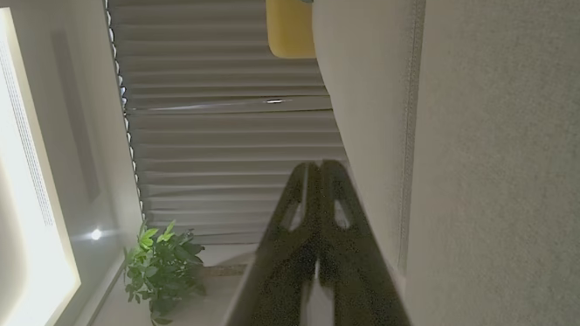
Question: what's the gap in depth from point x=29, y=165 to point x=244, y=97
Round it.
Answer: approx. 0.8 m

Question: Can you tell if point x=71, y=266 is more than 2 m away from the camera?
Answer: yes

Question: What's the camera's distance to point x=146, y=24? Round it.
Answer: approx. 3.8 m

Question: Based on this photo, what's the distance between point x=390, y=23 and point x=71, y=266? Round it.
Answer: approx. 3.7 m

